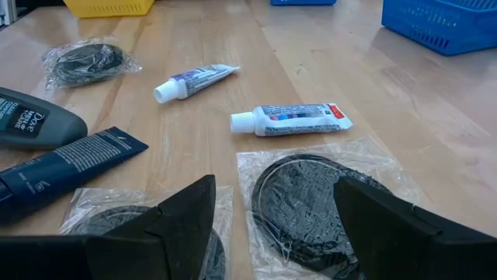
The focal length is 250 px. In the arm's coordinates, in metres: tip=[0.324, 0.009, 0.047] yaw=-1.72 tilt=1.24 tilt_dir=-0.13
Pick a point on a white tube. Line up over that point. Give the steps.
White tube: at (273, 120)
Going straight down, the gripper lands at: (271, 248)
Offset right in the image ~ 0.007 m
Offset up in the image ~ 0.096 m
Image right, in the arm's axes = (cos(yaw), sin(yaw)) = (cos(-1.72), sin(-1.72)) = (-0.149, -0.989)
Image up, in the arm's axes = (-sin(yaw), cos(yaw)) = (0.989, -0.149)
Move = offset right * image right + offset up * image up = 0.007 * (-0.149, -0.989) + 0.096 * (0.989, -0.149) = (0.094, -0.021) m
New position = tip + move = (0.324, 0.009) + (0.094, -0.021) = (0.418, -0.012) m
Distance to move = sqrt(0.094**2 + (-0.021)**2) = 0.096 m
Lined up already (within 0.02 m)? 0.096 >= 0.02, so no
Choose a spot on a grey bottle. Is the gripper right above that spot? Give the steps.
Grey bottle: at (39, 125)
Going straight down, the gripper lands at: (271, 248)
Offset right in the image ~ -0.174 m
Offset up in the image ~ 0.085 m
Image right, in the arm's axes = (cos(yaw), sin(yaw)) = (cos(-1.72), sin(-1.72)) = (-0.149, -0.989)
Image up, in the arm's axes = (-sin(yaw), cos(yaw)) = (0.989, -0.149)
Move = offset right * image right + offset up * image up = -0.174 * (-0.149, -0.989) + 0.085 * (0.989, -0.149) = (0.110, 0.159) m
New position = tip + move = (0.324, 0.009) + (0.110, 0.159) = (0.434, 0.168) m
Distance to move = sqrt(0.110**2 + 0.159**2) = 0.193 m
Lined up (within 0.02 m)? 0.193 >= 0.02, so no
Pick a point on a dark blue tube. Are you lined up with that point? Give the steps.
Dark blue tube: at (43, 178)
Going straight down, the gripper lands at: (271, 248)
Offset right in the image ~ -0.142 m
Offset up in the image ~ 0.035 m
Image right, in the arm's axes = (cos(yaw), sin(yaw)) = (cos(-1.72), sin(-1.72)) = (-0.149, -0.989)
Image up, in the arm's axes = (-sin(yaw), cos(yaw)) = (0.989, -0.149)
Move = offset right * image right + offset up * image up = -0.142 * (-0.149, -0.989) + 0.035 * (0.989, -0.149) = (0.056, 0.135) m
New position = tip + move = (0.324, 0.009) + (0.056, 0.135) = (0.380, 0.144) m
Distance to move = sqrt(0.056**2 + 0.135**2) = 0.146 m
Lined up (within 0.02 m)? 0.146 >= 0.02, so no
